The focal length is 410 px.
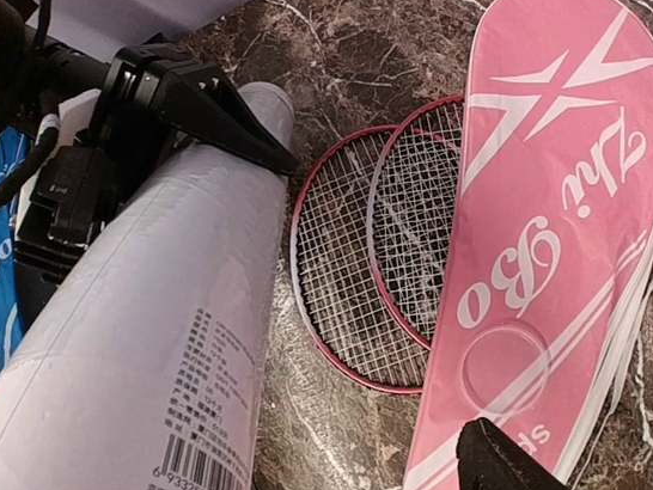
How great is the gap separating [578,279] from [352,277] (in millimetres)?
187

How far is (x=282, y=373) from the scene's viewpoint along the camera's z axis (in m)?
0.345

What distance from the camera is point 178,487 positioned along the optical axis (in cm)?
5.6

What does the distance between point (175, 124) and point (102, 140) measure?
36 mm

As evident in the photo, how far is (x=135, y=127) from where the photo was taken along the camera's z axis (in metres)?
0.170

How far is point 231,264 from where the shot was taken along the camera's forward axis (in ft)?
0.379

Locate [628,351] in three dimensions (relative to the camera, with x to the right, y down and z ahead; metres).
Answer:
(0.234, 0.084, 0.252)

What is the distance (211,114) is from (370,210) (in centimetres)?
19.7

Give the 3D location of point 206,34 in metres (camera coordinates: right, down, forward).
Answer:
(-0.171, -0.300, 0.515)

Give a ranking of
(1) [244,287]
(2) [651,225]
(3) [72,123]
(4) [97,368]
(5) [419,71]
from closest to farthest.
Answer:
(4) [97,368]
(1) [244,287]
(3) [72,123]
(2) [651,225]
(5) [419,71]

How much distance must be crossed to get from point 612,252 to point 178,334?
0.317m

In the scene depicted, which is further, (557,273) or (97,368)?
(557,273)

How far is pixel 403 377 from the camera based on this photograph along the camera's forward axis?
12.28 inches

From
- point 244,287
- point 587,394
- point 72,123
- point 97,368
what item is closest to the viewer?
point 97,368

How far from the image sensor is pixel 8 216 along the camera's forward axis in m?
0.507

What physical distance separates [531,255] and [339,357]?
6.93 inches

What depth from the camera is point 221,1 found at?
53.6 centimetres

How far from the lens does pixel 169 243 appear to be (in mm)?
108

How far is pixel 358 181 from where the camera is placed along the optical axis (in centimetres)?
37.4

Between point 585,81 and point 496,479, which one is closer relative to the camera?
point 496,479

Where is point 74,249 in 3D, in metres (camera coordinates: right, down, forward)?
(-0.080, 0.002, 0.114)

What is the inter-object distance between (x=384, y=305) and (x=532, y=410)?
0.477 feet

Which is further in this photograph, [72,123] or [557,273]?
[557,273]
